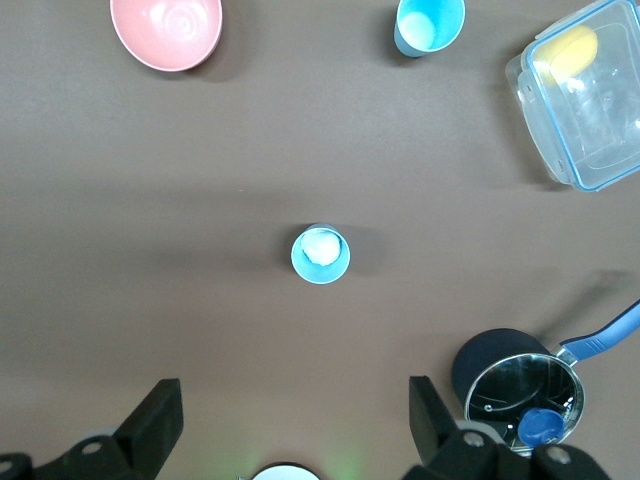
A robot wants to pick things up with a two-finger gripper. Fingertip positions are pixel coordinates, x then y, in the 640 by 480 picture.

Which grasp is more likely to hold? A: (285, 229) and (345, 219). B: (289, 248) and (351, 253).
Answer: B

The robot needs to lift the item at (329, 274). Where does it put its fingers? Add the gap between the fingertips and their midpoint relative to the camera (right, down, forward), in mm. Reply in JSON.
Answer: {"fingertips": [[289, 248], [351, 253]], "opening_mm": 90, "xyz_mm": [-3, 13, 565]}

